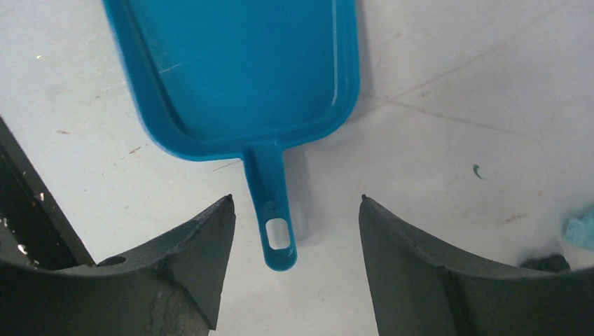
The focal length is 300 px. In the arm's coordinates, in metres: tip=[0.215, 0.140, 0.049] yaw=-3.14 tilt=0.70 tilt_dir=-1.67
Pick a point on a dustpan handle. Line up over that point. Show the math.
Dustpan handle: at (263, 155)
Going straight down, the gripper lands at: (291, 182)
Gap right in the picture: about -0.016 m
Gap up in the picture: about 0.020 m
Picture right, in the arm's axes = (cos(yaw), sin(yaw)) = (cos(-3.14), sin(-3.14)) = (-1.000, -0.002)
Picture up, in the arm's axes = (-sin(yaw), cos(yaw)) = (0.002, -1.000)
Move = gap right * picture right + gap up * picture up = -0.016 * (-1.000, -0.002) + 0.020 * (0.002, -1.000) = (0.016, -0.020) m
New position = tip + move = (0.215, 0.140) + (0.016, -0.020) = (0.231, 0.120) m
Length of the move = sqrt(0.016^2 + (-0.020)^2) = 0.026 m
Lined up to begin with (within 0.02 m)? 0.026 >= 0.02, so no
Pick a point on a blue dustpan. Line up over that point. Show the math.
Blue dustpan: at (242, 66)
Going straight down, the gripper lands at: (291, 182)
Gap right in the picture: about -0.027 m
Gap up in the picture: about 0.068 m
Picture right, in the arm's axes = (cos(yaw), sin(yaw)) = (cos(-3.14), sin(-3.14)) = (-1.000, -0.002)
Picture up, in the arm's axes = (-sin(yaw), cos(yaw)) = (0.002, -1.000)
Move = gap right * picture right + gap up * picture up = -0.027 * (-1.000, -0.002) + 0.068 * (0.002, -1.000) = (0.027, -0.068) m
New position = tip + move = (0.215, 0.140) + (0.027, -0.068) = (0.242, 0.072) m
Length of the move = sqrt(0.027^2 + (-0.068)^2) = 0.073 m
Lined up to begin with (within 0.02 m)? 0.073 >= 0.02, so no
